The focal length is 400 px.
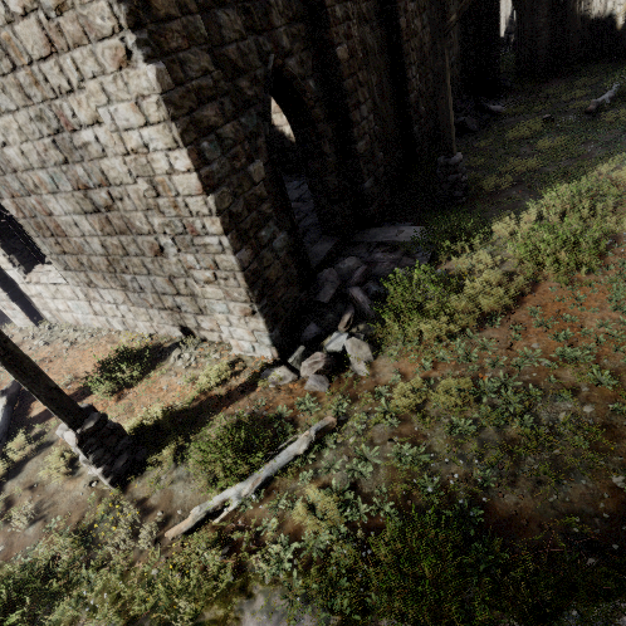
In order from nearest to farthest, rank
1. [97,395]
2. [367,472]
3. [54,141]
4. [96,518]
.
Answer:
1. [367,472]
2. [96,518]
3. [54,141]
4. [97,395]

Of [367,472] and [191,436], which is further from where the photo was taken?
[191,436]

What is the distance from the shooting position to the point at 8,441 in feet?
26.8

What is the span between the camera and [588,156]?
10690mm

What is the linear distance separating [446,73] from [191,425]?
30.9ft

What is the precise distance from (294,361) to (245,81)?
192 inches

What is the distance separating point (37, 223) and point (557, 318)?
35.2 feet

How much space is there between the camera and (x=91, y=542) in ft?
19.8

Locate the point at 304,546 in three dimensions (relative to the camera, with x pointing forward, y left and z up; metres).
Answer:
(4.86, 0.08, -2.82)

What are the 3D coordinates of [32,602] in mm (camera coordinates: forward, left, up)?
(5536, 3673, -3820)

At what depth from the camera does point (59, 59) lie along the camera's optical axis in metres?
5.92

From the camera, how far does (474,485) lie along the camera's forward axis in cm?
474

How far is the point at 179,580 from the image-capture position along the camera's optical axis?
5126 mm

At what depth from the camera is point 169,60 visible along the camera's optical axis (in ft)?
17.1

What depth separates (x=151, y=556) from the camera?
18.1 ft

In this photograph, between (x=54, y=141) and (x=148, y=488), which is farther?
(x=54, y=141)

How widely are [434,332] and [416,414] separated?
148 centimetres

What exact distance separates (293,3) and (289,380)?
7198 mm

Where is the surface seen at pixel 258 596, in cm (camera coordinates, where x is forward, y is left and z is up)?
(463, 61, -324)

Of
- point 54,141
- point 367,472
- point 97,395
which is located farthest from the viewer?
point 97,395

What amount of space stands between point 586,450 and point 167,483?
5.88 meters

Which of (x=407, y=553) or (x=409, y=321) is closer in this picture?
(x=407, y=553)

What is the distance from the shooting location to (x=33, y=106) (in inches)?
269
